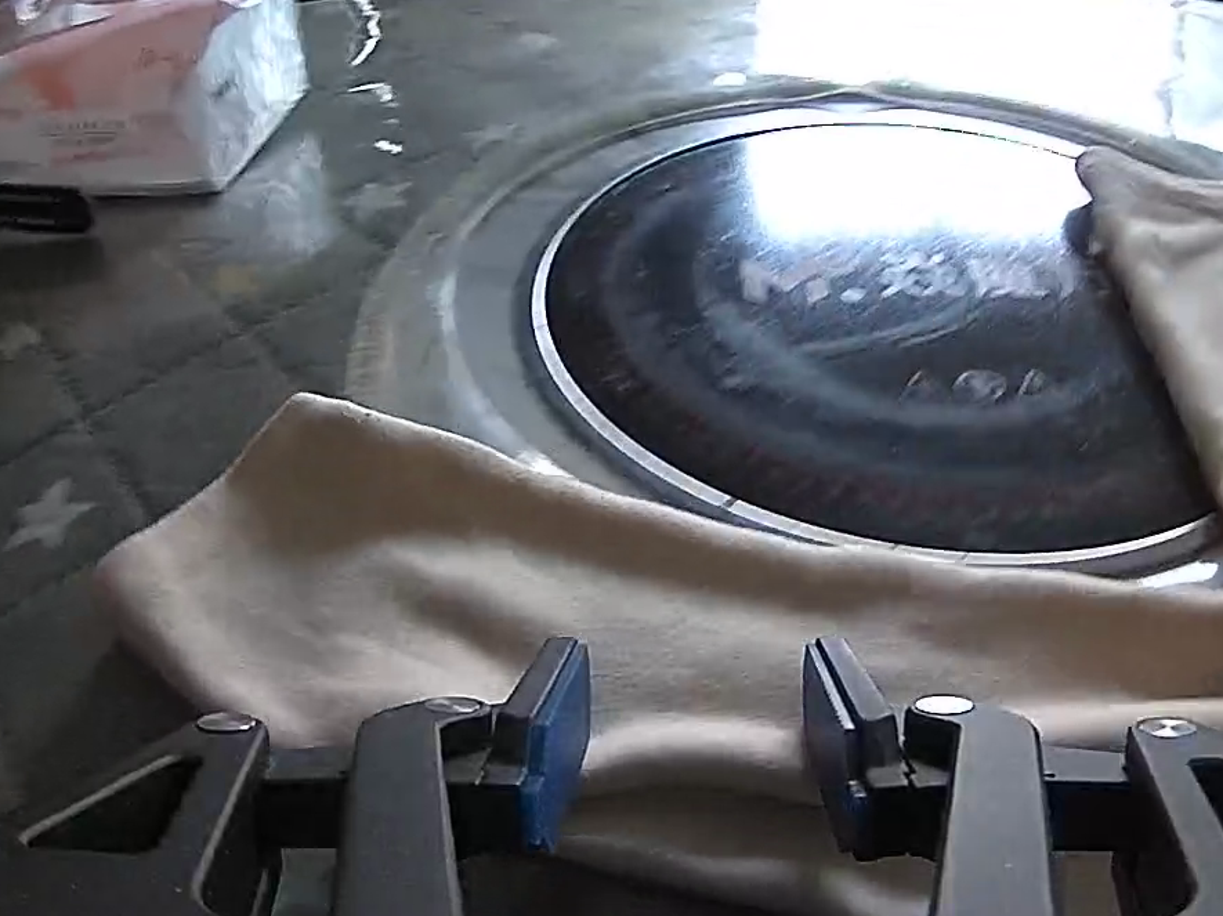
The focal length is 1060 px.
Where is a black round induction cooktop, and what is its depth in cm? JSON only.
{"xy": [846, 326], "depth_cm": 25.3}
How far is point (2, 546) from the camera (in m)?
0.195
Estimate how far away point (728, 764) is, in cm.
14.1
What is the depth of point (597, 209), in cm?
30.5
